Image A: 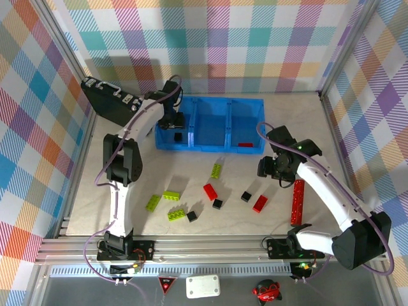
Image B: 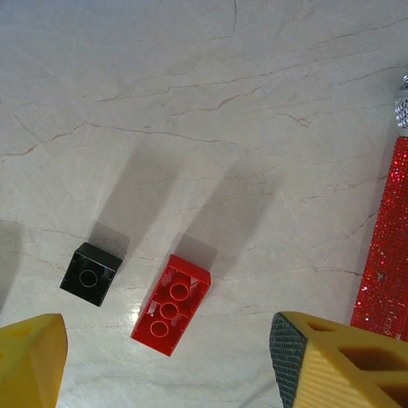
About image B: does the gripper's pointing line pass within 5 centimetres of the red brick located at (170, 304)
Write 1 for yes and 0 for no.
0
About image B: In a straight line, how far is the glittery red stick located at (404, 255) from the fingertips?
Approximately 16.3 centimetres
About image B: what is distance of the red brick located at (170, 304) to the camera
Approximately 23.6 centimetres
